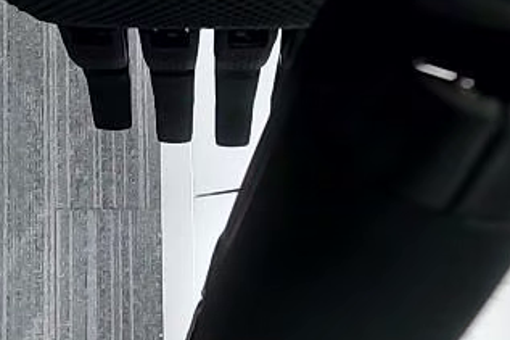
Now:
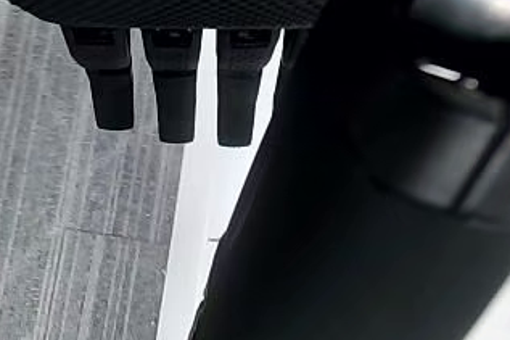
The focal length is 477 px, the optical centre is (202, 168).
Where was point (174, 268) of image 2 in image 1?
[169, 230]
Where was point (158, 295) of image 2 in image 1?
[158, 258]
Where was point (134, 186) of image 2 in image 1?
[116, 157]
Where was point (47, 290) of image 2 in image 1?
[49, 271]
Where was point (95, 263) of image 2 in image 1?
[91, 237]
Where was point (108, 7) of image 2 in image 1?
on the gripper
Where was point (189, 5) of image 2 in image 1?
on the gripper
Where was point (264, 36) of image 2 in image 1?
on the gripper
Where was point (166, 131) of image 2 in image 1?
on the gripper
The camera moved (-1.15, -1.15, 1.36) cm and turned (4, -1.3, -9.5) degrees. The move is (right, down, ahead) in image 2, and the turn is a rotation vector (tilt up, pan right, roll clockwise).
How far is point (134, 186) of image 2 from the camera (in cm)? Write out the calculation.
In image 1: (116, 157)
Lens distortion: small
Without the rotation = (116, 157) rotated by (-4, 1.3, 9.5) degrees = (127, 177)
Shift in y = 177 - 186 = -9 px, too small to triangulate
Depth by eye ≈ 65.5 cm
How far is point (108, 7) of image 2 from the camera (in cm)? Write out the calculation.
In image 1: it moves with the camera, so can't triangulate
Depth by eye ≈ 7.4 cm
